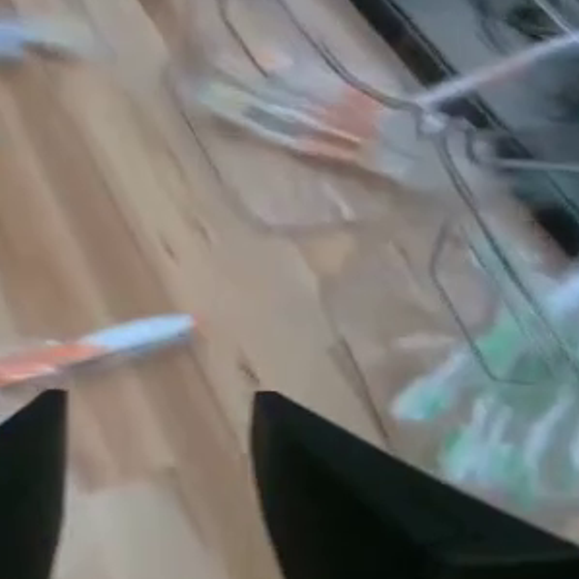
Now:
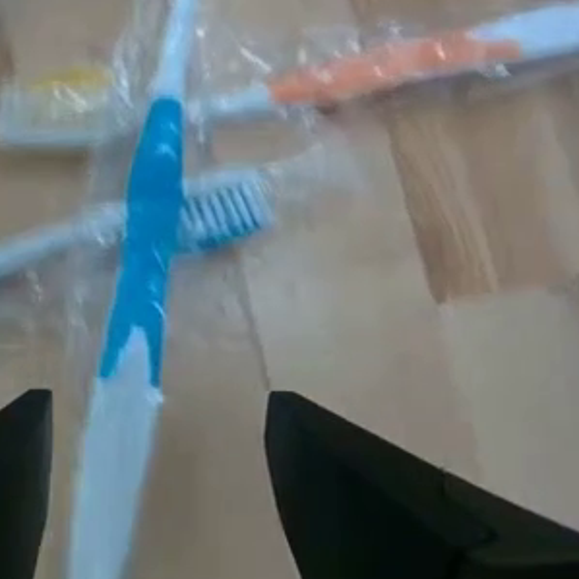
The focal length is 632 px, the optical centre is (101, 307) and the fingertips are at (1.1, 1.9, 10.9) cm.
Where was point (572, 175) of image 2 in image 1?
[149, 412]
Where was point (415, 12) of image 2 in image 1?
[49, 331]
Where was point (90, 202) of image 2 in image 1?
out of view
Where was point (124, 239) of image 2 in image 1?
out of view
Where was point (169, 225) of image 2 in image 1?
out of view
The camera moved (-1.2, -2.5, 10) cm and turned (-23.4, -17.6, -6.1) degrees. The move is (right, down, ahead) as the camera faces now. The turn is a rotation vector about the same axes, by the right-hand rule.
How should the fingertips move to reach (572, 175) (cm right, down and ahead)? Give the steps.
Same point in image 1: (149, 412)
Lens distortion: small
With the camera's turn undone = (149, 412) rotated by (23.4, 17.6, 6.1) degrees = (362, 163)
Disparity in x = 362 - 572 = -210 px
Pixels from centre = 362 - 101 = 261 px
Depth = (focal length * move right - pixels from centre * move ahead) / disparity = (632 * (-1.2) - 261 * 10) / (-210) = (-758.4 - 2610) / (-210) = -3368.4 / (-210) = 16.0 cm
Right of the camera: about 12.1 cm
Down from the camera: about -3.4 cm
Offset = (right, down, depth) - fingertips = (12.1, -3.4, 16.0) - (1.1, 1.9, 10.9) = (11.0, -5.3, 5.1) cm
Is that point where the fingertips would close? no
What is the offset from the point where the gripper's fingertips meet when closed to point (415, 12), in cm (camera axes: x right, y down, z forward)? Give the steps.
Same point in image 1: (49, 331)
Lens distortion: small
With the camera's turn undone = (49, 331) rotated by (23.4, 17.6, 6.1) degrees = (264, 62)
Disparity in x = 264 - 415 = -151 px
Pixels from centre = 264 - 101 = 163 px
Depth = (focal length * move right - pixels from centre * move ahead) / disparity = (632 * (-1.2) - 163 * 10) / (-151) = (-758.4 - 1630) / (-151) = -2388.4 / (-151) = 15.8 cm
Right of the camera = (x - centre x) * depth / focal length = (415 - 101) * 15.8 / 632 = 7.8 cm
Down from the camera = (y - centre y) * depth / focal length = (12 - 307) * 15.8 / 632 = -7.4 cm
Offset = (right, down, depth) - fingertips = (7.8, -7.4, 15.8) - (1.1, 1.9, 10.9) = (6.7, -9.3, 4.9) cm
Is that point where the fingertips would close? no
